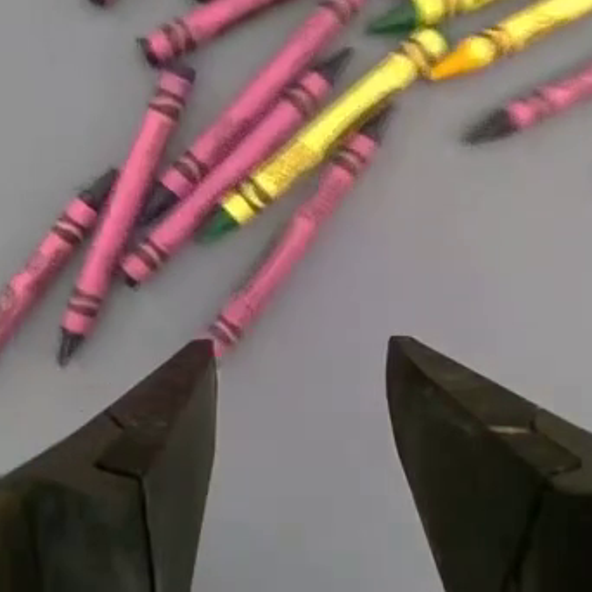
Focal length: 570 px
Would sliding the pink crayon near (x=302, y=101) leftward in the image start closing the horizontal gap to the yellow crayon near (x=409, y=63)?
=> No
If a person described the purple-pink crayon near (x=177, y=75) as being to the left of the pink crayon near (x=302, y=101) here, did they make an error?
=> No
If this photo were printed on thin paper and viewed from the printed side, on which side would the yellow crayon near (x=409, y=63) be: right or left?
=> Right
